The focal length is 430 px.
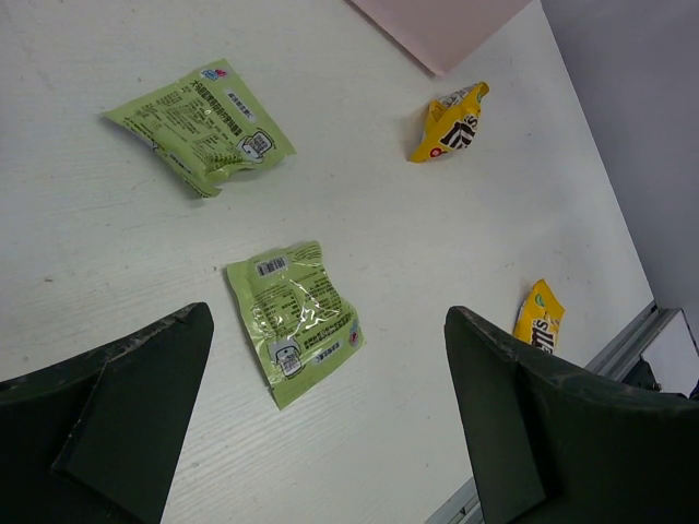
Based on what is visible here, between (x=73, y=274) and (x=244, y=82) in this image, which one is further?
(x=244, y=82)

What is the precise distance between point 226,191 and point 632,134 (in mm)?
692

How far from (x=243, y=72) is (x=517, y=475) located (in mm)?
339

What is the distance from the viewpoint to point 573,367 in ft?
0.299

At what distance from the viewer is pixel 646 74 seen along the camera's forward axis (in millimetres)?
656

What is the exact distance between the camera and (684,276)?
0.692m

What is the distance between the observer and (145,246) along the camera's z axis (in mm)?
270

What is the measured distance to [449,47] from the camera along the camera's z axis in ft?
1.464

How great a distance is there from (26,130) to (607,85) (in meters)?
0.796

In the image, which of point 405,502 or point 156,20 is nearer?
point 156,20

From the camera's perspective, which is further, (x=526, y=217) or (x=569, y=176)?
(x=569, y=176)

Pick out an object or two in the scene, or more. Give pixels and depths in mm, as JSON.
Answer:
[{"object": "yellow packet", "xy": [450, 122], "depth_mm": 401}]

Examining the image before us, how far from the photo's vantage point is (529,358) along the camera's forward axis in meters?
0.094

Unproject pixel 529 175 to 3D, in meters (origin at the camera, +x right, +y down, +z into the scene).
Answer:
(0.241, -0.117, 0.548)

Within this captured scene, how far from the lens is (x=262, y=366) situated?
0.291m

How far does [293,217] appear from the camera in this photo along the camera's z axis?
33.5cm

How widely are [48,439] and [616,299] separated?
70.0 cm

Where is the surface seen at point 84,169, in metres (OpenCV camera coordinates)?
(-0.157, -0.059, 0.259)
